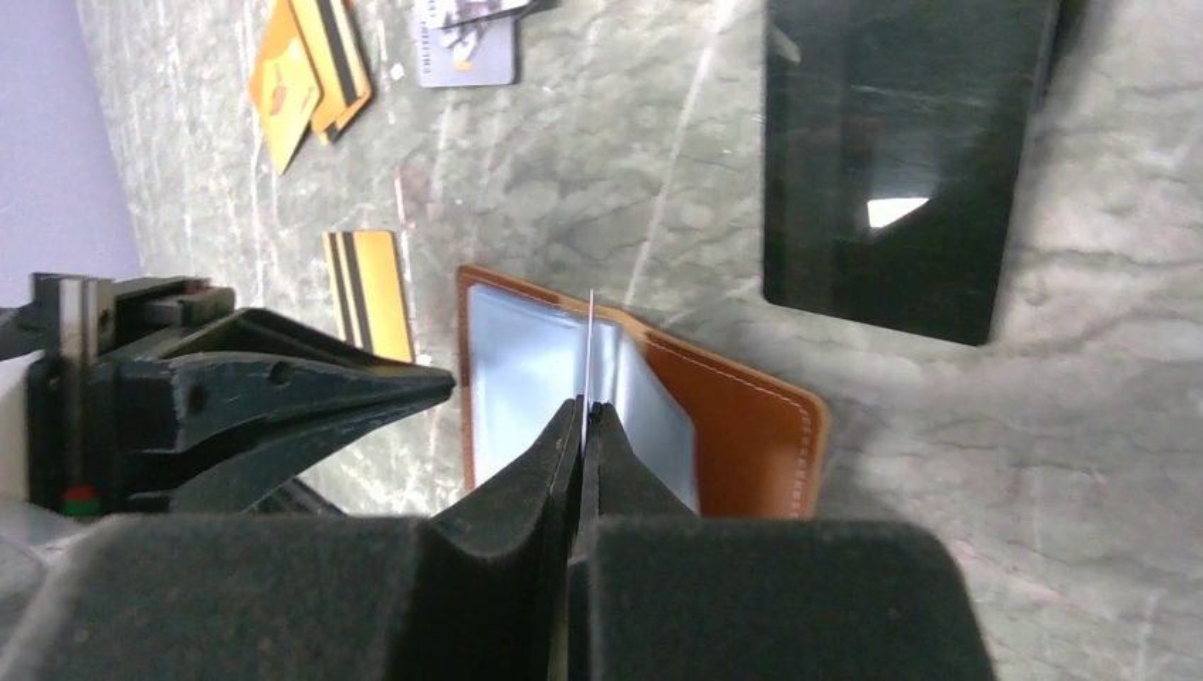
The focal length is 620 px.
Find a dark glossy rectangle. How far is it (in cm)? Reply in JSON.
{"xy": [904, 78], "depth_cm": 12.2}
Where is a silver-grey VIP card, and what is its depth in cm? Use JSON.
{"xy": [466, 53], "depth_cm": 21.0}
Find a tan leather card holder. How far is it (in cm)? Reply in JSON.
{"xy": [758, 417], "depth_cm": 16.7}
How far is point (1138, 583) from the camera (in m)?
0.121
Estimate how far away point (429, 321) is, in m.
0.274
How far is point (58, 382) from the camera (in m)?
0.137
